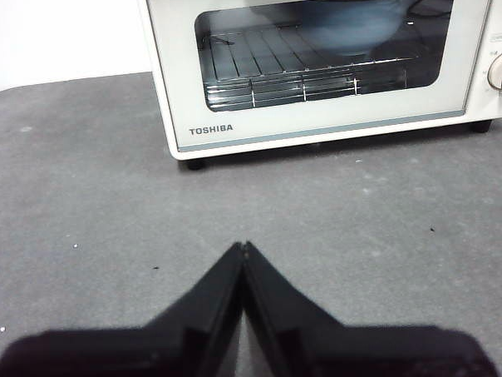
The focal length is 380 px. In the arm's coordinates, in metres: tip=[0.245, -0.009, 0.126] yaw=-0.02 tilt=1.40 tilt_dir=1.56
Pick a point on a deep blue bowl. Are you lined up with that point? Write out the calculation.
Deep blue bowl: at (347, 24)
Spot straight below the gripper: below the image
Offset right in the image ≈ 0.092 m
Offset up in the image ≈ 0.256 m
Image right, in the arm's axes = (cos(yaw), sin(yaw)) = (cos(-0.02), sin(-0.02)) = (1.000, -0.020)
Image up, in the arm's axes = (-sin(yaw), cos(yaw)) = (0.020, 1.000)
Move = offset right × image right + offset up × image up = 0.092 × (1.000, -0.020) + 0.256 × (0.020, 1.000) = (0.097, 0.254) m
Goal = tip + move = (0.245, -0.009) + (0.097, 0.254) = (0.342, 0.245) m
Distance to move = √(0.097² + 0.254²) = 0.272 m
Lined up (within 0.02 m)? 0.272 ≥ 0.02, so no
